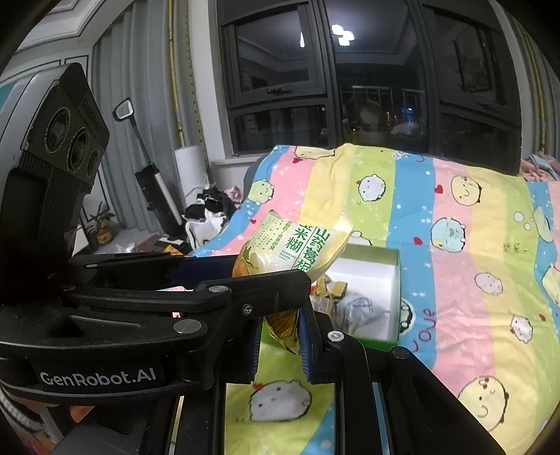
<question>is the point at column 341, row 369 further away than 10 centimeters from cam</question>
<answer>No</answer>
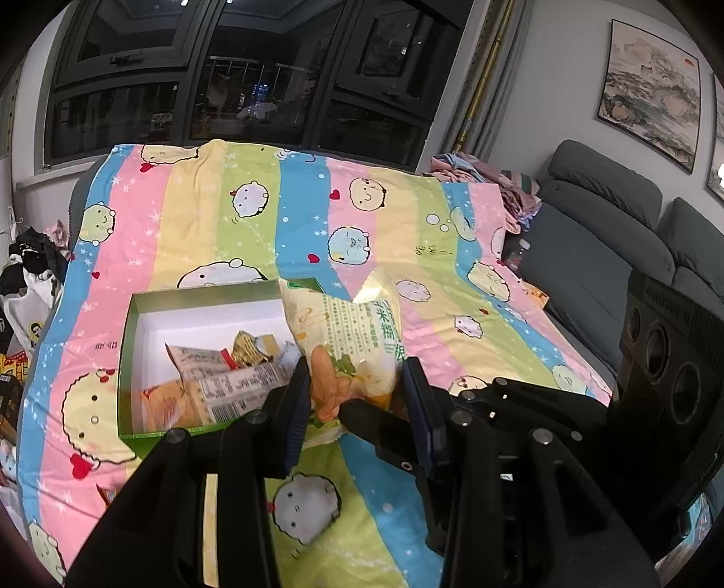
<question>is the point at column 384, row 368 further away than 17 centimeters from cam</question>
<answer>No</answer>
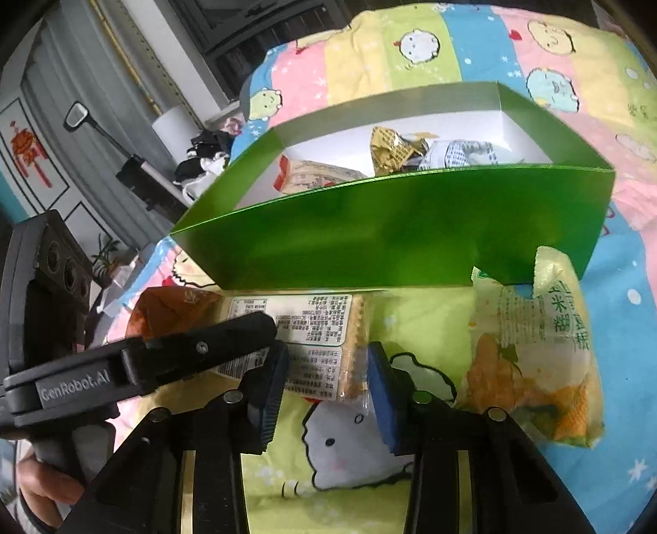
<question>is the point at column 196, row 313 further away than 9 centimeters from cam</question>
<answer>Yes</answer>
